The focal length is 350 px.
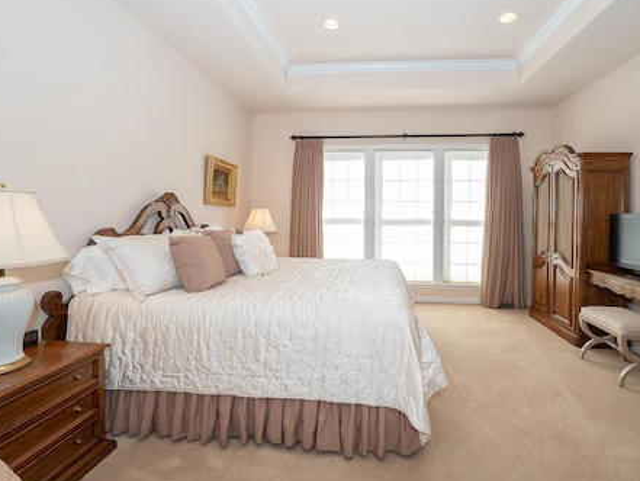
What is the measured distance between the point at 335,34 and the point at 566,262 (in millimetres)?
3169

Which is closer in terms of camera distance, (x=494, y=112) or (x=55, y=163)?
(x=55, y=163)

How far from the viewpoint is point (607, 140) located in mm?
3301

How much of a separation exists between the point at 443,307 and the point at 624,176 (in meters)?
2.46

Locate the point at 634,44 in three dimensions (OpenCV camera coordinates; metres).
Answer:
(2.64, -1.64, 2.62)

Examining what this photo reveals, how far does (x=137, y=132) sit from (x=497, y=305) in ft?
14.3

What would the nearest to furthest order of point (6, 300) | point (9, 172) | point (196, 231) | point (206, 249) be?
1. point (6, 300)
2. point (9, 172)
3. point (206, 249)
4. point (196, 231)

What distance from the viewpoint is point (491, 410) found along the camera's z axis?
2.21 meters

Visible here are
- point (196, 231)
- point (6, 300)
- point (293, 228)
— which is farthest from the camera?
point (293, 228)

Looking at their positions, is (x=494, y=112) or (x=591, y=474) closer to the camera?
(x=591, y=474)

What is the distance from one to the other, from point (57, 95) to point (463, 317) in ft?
13.6

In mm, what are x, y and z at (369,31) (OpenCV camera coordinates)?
(471, -1935, 3105)

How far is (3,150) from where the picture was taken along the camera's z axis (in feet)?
6.12

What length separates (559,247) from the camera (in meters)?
3.51

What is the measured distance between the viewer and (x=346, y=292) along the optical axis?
2054 millimetres

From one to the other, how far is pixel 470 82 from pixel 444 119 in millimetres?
871

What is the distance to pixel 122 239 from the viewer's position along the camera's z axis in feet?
7.61

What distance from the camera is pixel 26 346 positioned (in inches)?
75.4

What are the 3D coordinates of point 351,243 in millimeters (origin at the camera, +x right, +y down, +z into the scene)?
(492, 17, 5035)

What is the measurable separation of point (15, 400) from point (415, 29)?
3.58 metres

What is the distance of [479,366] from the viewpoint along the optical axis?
2825 millimetres

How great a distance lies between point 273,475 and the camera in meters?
1.76

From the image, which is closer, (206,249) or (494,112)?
(206,249)
